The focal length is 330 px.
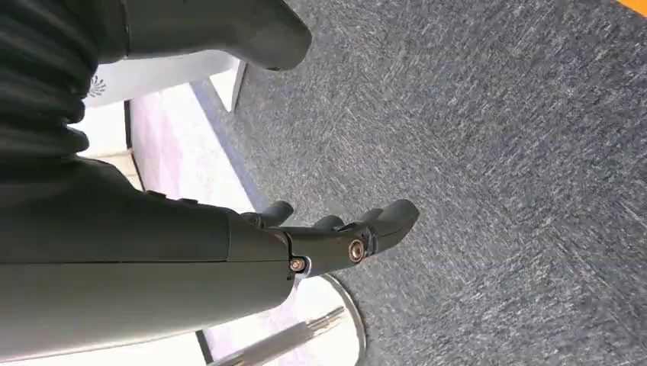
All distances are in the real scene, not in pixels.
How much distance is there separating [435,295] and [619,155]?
46.1 cm

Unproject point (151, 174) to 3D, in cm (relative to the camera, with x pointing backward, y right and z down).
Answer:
(-332.5, -174.7, -10.5)

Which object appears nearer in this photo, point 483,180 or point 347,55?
point 483,180

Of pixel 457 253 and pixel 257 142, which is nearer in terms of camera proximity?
pixel 457 253

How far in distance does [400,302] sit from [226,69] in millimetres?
1094

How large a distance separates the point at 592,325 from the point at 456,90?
1.525 feet

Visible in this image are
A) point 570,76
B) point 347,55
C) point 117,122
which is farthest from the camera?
point 117,122

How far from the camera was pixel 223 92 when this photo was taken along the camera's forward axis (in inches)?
58.74

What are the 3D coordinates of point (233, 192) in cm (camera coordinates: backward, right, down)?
(-166.4, -45.4, 3.6)

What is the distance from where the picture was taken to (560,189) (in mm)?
532

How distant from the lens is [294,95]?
1.095 metres

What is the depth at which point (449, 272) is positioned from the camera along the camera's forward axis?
0.730m

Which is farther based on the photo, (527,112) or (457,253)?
(457,253)

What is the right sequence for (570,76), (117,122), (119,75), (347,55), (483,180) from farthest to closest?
1. (117,122)
2. (119,75)
3. (347,55)
4. (483,180)
5. (570,76)

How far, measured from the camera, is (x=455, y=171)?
674mm

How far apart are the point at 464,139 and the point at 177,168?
7.530ft

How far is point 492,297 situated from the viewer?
66.0 centimetres

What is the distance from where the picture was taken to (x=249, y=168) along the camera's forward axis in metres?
1.468

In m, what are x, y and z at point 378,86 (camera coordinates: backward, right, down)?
(-0.802, 0.133, -0.240)

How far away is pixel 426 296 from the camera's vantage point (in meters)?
0.795

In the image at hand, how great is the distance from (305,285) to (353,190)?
432mm

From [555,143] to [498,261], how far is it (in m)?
0.245

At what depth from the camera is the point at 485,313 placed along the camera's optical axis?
2.227 feet
